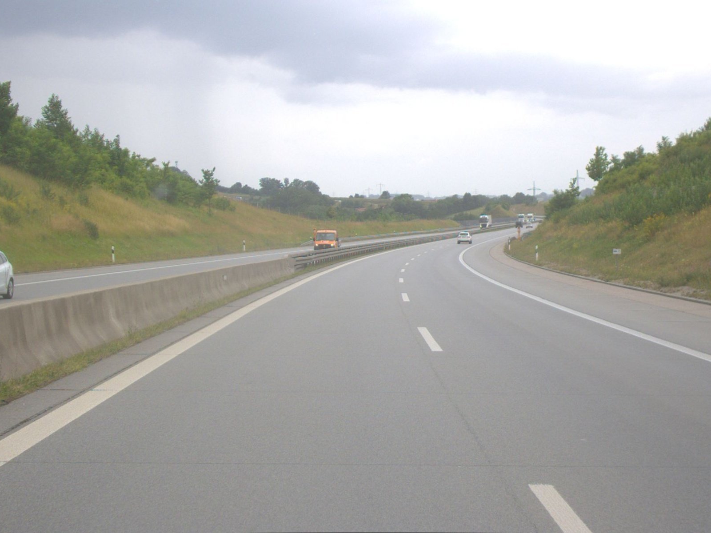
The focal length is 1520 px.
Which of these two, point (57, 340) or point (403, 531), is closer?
point (403, 531)

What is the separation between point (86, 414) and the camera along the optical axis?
43.7 ft

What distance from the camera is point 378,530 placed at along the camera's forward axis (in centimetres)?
808

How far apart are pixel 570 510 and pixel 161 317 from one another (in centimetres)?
1770

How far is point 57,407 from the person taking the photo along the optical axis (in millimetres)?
13714

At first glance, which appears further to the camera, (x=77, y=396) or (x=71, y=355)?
(x=71, y=355)

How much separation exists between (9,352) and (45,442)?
4.38 meters

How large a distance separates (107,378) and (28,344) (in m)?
0.94

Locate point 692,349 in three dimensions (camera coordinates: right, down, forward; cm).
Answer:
(492, 120, 2222)

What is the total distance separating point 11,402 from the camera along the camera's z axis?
13.9 m

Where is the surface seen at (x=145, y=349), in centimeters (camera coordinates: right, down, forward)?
(-289, 114, 2099)

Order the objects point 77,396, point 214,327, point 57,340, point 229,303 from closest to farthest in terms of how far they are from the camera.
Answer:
point 77,396 < point 57,340 < point 214,327 < point 229,303

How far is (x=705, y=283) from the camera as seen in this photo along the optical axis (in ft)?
151

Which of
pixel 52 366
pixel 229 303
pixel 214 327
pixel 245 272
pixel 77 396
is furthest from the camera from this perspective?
pixel 245 272

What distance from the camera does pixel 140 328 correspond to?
23.4 m

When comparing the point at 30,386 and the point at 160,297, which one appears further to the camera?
the point at 160,297

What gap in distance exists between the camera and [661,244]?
227 feet

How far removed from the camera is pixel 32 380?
50.7 feet

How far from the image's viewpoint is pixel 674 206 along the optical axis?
7904 cm

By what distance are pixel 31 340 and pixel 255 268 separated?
2880 cm

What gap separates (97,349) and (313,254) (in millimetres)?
51712

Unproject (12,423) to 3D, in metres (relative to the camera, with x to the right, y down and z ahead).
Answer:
(-2.81, 1.28, 12.50)

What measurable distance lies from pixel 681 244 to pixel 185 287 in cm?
3820
